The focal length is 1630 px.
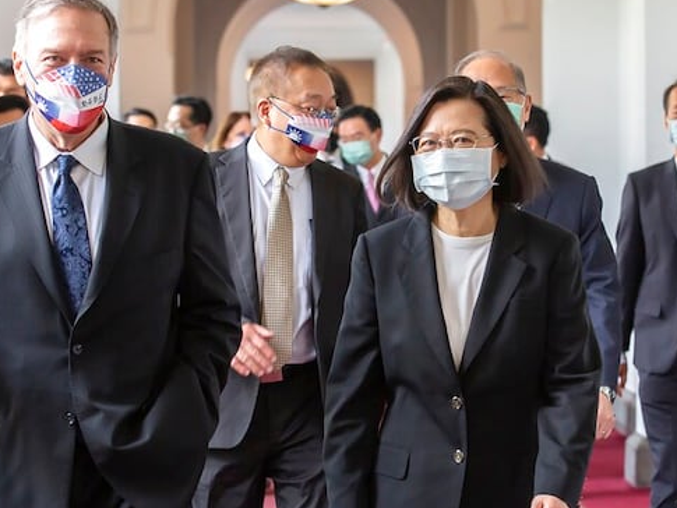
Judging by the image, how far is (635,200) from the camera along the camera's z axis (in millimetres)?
6392

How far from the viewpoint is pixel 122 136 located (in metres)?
3.47

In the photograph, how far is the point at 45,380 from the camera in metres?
3.29

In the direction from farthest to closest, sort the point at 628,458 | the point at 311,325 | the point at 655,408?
the point at 628,458 > the point at 655,408 > the point at 311,325

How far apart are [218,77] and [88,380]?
19.2 metres

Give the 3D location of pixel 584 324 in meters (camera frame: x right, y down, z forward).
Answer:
(0.52, 0.15, 3.46)

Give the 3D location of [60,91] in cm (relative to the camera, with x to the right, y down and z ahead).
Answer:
(-57, -33, 335)

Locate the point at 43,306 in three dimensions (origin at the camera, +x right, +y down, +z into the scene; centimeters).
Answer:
(-59, 11, 329)

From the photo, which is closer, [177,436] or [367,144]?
[177,436]

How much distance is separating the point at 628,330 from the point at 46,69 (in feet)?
11.5

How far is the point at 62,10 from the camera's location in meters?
3.38

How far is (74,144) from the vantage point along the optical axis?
3.44 metres

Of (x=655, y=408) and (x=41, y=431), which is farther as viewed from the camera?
(x=655, y=408)

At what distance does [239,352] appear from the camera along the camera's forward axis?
4.52 meters

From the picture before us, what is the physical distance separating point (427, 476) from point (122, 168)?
0.90 m

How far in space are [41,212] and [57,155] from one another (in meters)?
0.15

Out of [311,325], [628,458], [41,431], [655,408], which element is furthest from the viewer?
[628,458]

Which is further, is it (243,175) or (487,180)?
(243,175)

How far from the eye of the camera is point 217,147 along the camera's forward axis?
431 inches

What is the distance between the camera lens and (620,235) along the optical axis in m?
6.50

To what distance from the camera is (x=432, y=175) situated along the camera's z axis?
11.6 feet

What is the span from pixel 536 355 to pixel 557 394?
93 millimetres

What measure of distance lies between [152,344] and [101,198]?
12.8 inches
